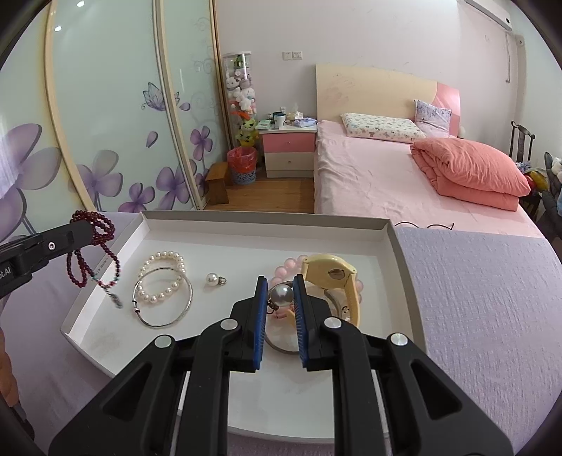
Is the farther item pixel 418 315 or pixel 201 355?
pixel 418 315

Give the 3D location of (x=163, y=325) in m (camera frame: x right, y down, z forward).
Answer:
(-0.112, 0.093, 0.169)

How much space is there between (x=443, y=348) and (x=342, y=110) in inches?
78.37

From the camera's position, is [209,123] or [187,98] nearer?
[187,98]

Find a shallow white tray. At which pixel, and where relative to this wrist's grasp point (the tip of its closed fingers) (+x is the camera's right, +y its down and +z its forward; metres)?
(267, 225), offset (-0.016, -0.040, 0.119)

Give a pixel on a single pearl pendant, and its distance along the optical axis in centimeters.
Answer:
(213,280), 20.2 centimeters

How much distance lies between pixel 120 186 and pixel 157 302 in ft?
3.175

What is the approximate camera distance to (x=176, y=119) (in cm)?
115.8

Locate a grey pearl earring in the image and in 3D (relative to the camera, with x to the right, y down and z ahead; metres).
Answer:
(281, 295), at (0.001, 0.040, 0.122)

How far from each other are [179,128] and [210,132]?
48.5 centimetres

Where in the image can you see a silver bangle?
(163, 298)

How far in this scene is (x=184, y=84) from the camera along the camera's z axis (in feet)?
3.872

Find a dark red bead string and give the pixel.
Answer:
[104, 238]

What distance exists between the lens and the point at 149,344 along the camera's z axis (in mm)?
61

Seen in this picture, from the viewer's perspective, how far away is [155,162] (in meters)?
1.090

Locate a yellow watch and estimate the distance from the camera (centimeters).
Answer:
(334, 277), 17.9 centimeters

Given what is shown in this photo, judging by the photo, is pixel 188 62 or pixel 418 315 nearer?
pixel 418 315

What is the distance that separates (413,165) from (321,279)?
1272 millimetres

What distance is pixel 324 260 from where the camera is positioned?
0.175 metres

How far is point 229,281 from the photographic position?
21.0 cm

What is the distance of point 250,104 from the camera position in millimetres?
1689

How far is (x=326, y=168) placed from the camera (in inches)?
42.74

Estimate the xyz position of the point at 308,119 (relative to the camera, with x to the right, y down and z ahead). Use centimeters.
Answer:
(24.5, -94.6, 172.6)
